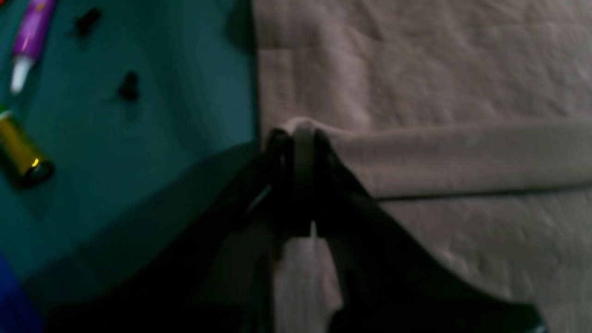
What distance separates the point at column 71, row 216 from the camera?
About 12.3 centimeters

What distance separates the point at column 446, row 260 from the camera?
About 11.5 centimeters

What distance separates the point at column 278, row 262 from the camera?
About 11.6 centimeters

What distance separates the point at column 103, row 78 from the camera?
About 13.3 centimeters

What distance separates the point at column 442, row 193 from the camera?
About 11.9 centimeters

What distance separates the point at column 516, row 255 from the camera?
About 11.5 centimeters

